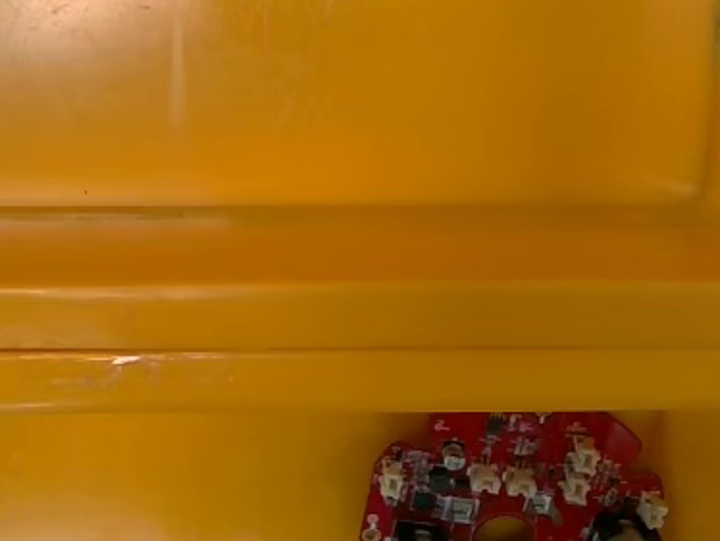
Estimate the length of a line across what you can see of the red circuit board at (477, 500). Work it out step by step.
Physical size ~ 8.5 cm
Opposite edges: (367, 497), (642, 505)
Size in pixels = sqrt((642 - 367)**2 + (505 - 497)**2) = 275 px
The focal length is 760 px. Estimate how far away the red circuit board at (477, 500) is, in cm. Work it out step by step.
Depth = focal length * physical size / size in pixels = 760 * 8.5 / 275 = 23.5 cm
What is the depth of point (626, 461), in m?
0.23
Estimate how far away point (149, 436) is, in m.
0.24
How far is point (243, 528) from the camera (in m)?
0.25
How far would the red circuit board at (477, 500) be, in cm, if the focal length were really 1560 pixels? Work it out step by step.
Depth = focal length * physical size / size in pixels = 1560 * 8.5 / 275 = 48.2 cm
